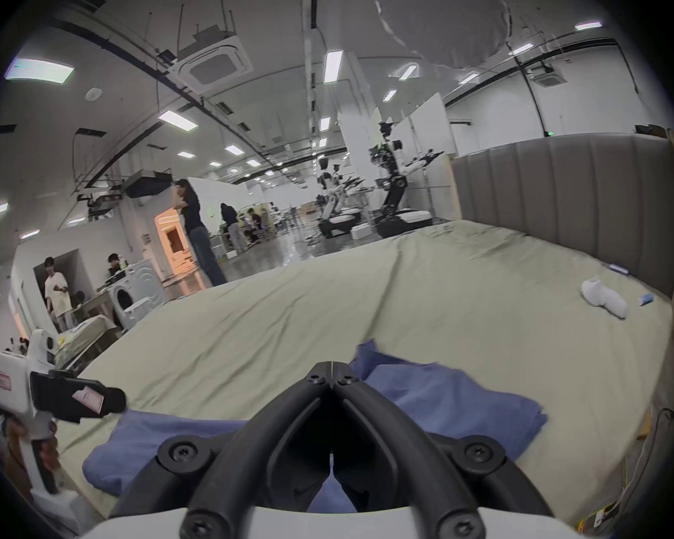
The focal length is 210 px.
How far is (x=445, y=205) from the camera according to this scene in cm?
285.3

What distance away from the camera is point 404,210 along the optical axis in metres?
2.703

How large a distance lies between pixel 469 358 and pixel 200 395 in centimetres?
46.7

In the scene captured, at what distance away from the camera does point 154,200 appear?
554.1cm

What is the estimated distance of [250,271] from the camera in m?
3.560

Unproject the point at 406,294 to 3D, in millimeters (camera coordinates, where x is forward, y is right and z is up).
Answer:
(495, 167, -59)

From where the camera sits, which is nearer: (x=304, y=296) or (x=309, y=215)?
(x=304, y=296)

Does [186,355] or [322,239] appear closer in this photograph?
[186,355]

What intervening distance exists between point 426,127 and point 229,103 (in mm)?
6283

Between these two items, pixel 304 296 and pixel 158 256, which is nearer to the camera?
pixel 304 296

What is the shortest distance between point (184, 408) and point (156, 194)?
8.514 m

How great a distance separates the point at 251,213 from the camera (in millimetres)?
6598

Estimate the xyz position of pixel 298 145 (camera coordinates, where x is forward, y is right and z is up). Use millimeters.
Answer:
(7228, -1413, 4695)

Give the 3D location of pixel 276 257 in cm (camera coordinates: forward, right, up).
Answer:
(399.9, -115.2, 23.8)

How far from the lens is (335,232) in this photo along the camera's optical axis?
4163mm

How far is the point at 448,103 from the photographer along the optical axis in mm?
6049

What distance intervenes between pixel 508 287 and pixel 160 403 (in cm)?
78.6

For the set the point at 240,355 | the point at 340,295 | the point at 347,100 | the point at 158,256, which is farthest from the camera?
the point at 158,256

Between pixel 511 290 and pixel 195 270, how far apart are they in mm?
7192

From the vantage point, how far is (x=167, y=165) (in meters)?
5.399

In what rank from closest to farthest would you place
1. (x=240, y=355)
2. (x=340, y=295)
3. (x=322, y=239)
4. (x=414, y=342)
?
1. (x=414, y=342)
2. (x=240, y=355)
3. (x=340, y=295)
4. (x=322, y=239)

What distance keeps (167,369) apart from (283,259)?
3.289 meters

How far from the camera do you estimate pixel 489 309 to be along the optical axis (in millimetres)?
343
